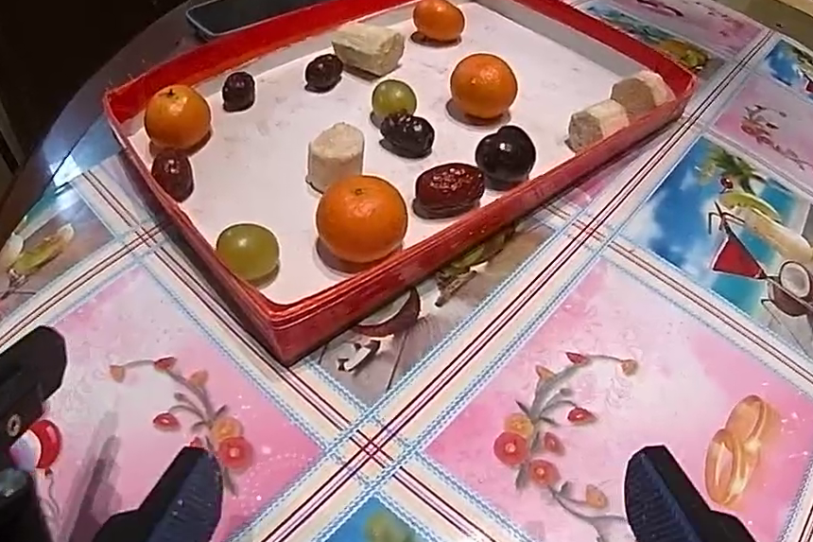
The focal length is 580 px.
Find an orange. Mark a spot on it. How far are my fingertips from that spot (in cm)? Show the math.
Where the fingertips would meet: at (426, 459), depth ≈ 12.9 cm
Orange: at (361, 213), depth ≈ 21.9 cm
Ahead = object depth − fingertip depth = 21.9 − 12.9 = 9.0 cm
Right of the fingertips ≈ -2.4 cm
Down from the fingertips ≈ -6.9 cm
Straight-line distance = √(ahead² + right² + down²) = √(9.0² + (-2.4)² + (-6.9)²) = 11.6 cm
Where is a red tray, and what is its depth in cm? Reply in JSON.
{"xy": [571, 55], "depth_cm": 36.2}
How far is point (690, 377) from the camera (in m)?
0.213
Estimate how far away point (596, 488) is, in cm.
18.4
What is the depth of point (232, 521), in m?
0.170
